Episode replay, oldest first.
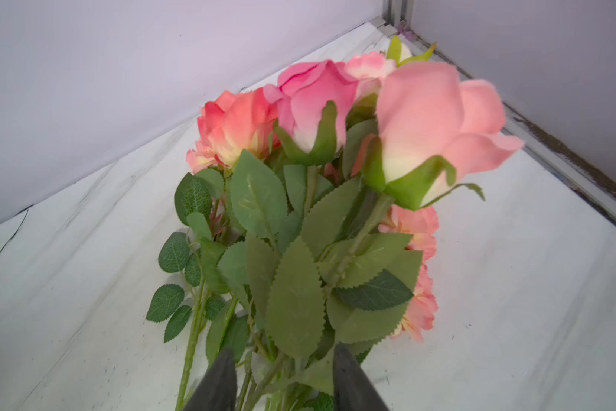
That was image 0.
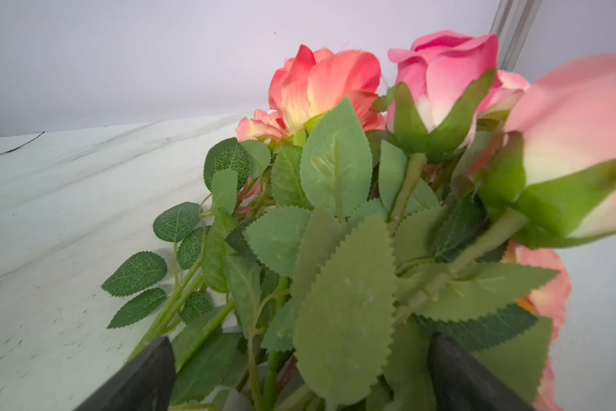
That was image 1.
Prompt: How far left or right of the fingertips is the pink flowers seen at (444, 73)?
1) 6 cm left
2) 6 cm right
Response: 2)

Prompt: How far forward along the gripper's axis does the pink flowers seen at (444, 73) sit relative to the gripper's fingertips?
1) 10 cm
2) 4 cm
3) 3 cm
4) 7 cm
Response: 4)

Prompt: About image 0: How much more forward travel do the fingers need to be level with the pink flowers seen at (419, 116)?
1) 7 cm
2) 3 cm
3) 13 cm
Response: 1)

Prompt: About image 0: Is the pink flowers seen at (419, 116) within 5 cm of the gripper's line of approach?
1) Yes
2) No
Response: 2)

